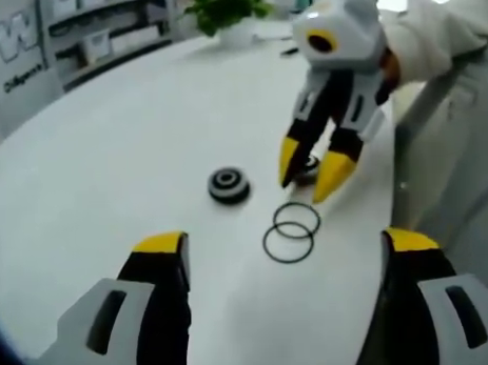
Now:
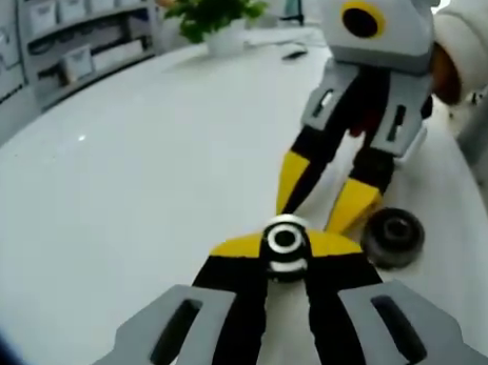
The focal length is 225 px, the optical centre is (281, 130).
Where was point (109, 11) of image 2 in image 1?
out of view
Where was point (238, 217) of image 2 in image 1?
[226, 153]
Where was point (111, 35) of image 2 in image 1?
[129, 19]
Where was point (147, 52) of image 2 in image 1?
[163, 37]
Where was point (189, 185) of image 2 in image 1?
[199, 137]
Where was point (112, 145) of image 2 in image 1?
[144, 114]
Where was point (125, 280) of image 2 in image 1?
[155, 185]
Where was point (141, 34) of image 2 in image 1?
[158, 19]
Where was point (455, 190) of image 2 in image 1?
[372, 155]
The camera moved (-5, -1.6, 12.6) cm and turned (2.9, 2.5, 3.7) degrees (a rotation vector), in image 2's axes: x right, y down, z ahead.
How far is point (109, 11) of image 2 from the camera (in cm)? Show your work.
Match in image 1: out of view, so can't triangulate
Estimated depth ≈ 136.9 cm
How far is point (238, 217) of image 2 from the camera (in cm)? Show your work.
Match in image 1: (226, 153)
Lens distortion: too large to triangulate
Estimated depth ≈ 16.0 cm
